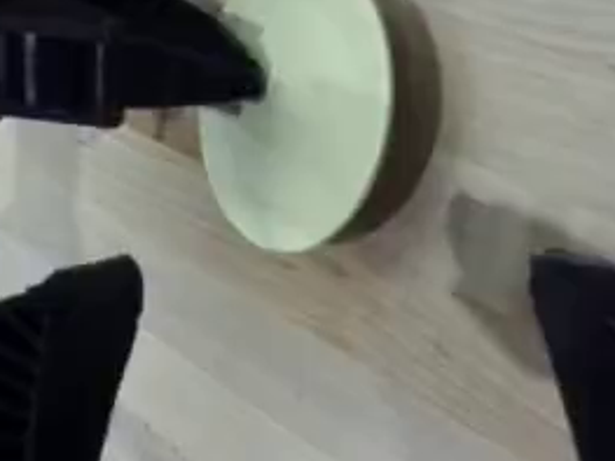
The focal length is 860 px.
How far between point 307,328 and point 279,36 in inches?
4.68

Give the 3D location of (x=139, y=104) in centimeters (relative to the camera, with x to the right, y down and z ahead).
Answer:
(-6.1, -4.6, 31.1)

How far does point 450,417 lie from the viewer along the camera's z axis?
0.315 m

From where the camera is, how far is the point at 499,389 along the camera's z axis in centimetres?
30.1

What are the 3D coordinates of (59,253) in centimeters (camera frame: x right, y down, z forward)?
(-13.1, 1.2, 45.6)

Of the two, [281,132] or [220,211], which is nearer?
[281,132]

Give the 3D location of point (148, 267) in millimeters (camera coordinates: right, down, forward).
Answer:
(-76, 18, 413)

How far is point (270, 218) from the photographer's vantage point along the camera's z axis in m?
0.335

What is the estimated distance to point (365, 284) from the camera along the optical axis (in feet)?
1.091

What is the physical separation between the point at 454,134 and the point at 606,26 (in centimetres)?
6.3

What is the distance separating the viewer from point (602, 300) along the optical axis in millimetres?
163

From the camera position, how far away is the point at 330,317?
345 millimetres

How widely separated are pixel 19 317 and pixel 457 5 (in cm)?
19.5

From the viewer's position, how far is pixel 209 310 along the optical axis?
38.9 centimetres

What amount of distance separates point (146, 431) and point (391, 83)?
0.228 m

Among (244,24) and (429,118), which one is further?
(244,24)

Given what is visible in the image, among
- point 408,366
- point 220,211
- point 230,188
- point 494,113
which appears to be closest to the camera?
point 494,113

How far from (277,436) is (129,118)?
0.164 meters

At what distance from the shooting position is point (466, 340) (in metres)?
0.307

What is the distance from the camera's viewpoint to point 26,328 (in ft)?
0.526

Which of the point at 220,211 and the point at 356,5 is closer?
the point at 356,5

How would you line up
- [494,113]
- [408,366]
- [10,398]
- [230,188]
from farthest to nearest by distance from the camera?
[230,188] → [408,366] → [494,113] → [10,398]

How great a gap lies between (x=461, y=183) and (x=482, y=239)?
0.84 inches
